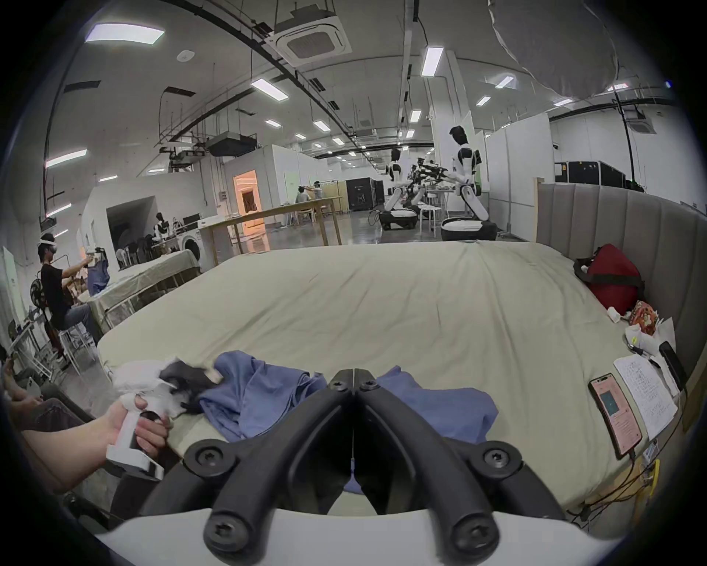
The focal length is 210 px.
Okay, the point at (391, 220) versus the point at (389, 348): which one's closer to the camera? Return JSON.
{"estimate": "point at (389, 348)"}
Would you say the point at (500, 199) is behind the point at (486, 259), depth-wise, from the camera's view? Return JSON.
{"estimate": true}
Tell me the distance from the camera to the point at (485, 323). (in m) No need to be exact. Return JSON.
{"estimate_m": 0.4}
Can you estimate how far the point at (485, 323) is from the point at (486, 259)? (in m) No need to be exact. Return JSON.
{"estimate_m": 0.5}
